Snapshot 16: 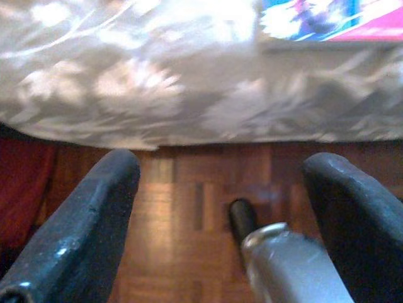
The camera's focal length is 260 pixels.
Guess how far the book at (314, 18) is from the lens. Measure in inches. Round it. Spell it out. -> nine inches
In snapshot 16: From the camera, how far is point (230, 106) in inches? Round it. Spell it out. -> twelve inches
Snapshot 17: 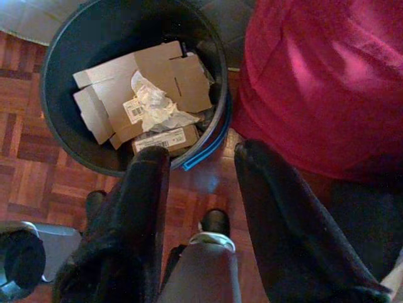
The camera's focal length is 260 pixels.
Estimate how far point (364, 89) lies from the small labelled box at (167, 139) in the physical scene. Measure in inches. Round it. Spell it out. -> fourteen inches
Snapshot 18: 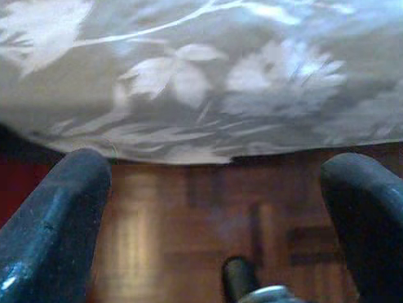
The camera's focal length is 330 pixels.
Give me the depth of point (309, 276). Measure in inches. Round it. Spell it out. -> twenty-six inches
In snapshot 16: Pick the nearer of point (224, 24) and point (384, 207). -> point (384, 207)
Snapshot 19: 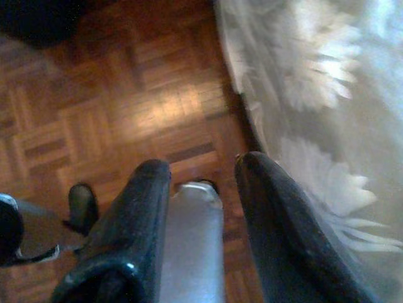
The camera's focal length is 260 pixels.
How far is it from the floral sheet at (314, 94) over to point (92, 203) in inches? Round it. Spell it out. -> twenty-four inches
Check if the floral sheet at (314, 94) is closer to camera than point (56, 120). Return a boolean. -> true
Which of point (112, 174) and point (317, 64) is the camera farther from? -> point (112, 174)
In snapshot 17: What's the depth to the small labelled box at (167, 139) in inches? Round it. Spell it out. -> twenty inches
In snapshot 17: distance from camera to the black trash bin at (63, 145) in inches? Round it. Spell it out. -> fifteen inches
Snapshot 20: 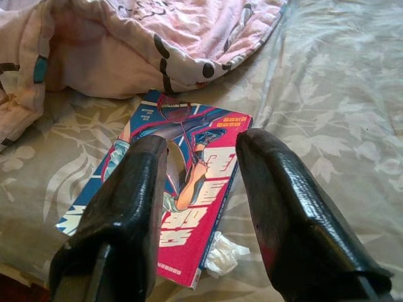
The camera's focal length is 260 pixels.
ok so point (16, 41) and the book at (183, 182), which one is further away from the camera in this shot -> point (16, 41)
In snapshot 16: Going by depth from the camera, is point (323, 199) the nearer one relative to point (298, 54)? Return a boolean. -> true
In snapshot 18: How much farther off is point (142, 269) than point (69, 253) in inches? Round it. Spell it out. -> twenty-three inches
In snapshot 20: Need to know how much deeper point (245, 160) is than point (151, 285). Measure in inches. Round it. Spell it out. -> one inch
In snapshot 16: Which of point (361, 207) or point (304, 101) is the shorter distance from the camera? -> point (361, 207)
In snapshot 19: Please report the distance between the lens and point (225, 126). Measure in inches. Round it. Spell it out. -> twenty-five inches
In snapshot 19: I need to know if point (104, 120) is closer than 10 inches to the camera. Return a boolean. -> false
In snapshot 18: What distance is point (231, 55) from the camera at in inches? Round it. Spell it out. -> eleven inches
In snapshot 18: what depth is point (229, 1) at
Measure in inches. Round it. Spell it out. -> eleven inches
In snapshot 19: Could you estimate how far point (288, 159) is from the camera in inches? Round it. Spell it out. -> thirteen inches
